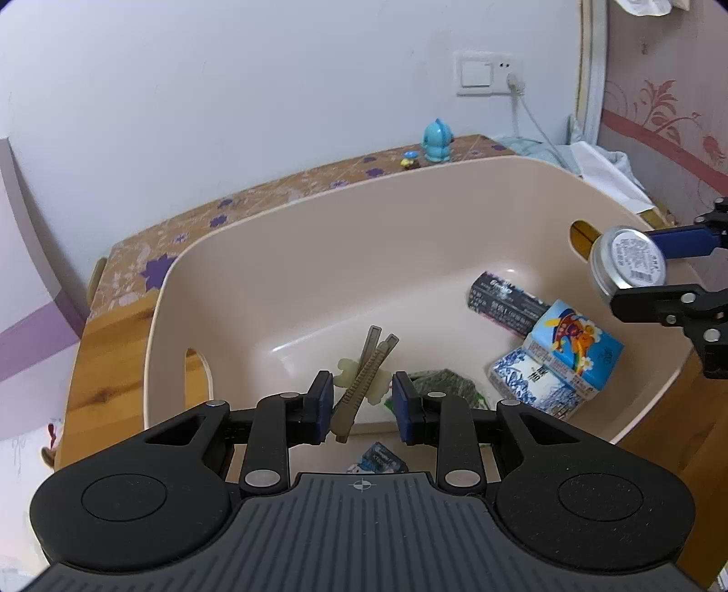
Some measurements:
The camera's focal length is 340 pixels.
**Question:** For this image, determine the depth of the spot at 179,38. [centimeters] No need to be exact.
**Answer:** 32

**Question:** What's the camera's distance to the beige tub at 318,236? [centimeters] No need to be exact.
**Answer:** 24

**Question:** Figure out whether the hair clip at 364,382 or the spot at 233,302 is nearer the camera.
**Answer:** hair clip at 364,382

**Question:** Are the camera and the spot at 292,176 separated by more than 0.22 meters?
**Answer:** Yes

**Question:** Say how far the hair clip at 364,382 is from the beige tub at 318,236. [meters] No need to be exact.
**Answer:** 0.12

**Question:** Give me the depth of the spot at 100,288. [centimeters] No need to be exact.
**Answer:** 39

